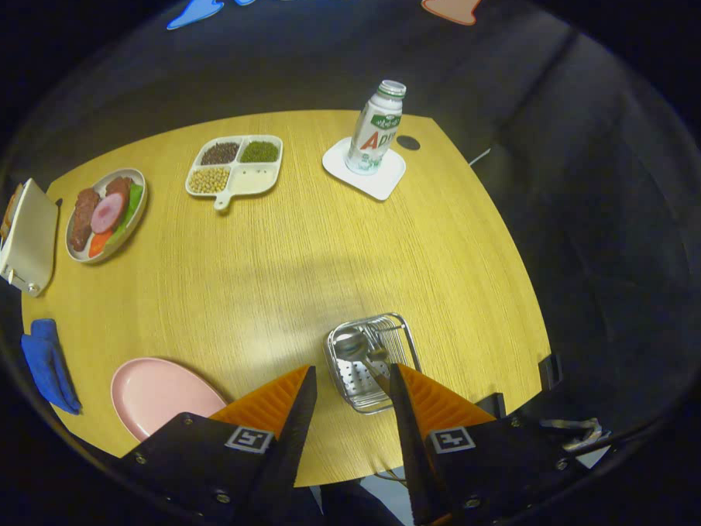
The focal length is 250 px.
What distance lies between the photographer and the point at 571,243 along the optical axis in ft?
1.575

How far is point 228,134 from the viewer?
0.429 m

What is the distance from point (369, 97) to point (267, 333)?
59.8cm

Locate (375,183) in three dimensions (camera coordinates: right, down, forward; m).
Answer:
(0.042, -0.159, 0.419)

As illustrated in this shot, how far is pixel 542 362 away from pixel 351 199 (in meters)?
0.485

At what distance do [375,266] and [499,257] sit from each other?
0.832 ft

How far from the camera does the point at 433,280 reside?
0.364m

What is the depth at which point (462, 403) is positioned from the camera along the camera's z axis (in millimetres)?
87

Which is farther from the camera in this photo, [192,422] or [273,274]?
[273,274]

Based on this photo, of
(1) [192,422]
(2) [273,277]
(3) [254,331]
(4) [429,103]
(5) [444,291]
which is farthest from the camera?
(4) [429,103]

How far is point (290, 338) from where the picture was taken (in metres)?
0.287

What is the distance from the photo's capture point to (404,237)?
15.38 inches

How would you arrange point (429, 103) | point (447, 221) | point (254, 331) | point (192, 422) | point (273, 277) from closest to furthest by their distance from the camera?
point (192, 422), point (254, 331), point (273, 277), point (447, 221), point (429, 103)

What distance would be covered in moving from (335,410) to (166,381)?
21.6cm

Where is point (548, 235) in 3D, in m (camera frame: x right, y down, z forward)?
(0.541, -0.095, 0.542)

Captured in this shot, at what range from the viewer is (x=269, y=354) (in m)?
0.274

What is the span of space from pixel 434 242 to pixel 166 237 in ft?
1.396

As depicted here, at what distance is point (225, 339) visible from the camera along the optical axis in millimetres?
270

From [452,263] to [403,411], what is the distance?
13.35 inches

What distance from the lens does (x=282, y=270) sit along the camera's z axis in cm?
32.7

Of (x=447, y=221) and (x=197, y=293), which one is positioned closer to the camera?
(x=197, y=293)

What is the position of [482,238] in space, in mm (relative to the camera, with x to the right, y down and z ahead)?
(246, -56, 430)

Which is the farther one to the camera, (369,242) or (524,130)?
(524,130)
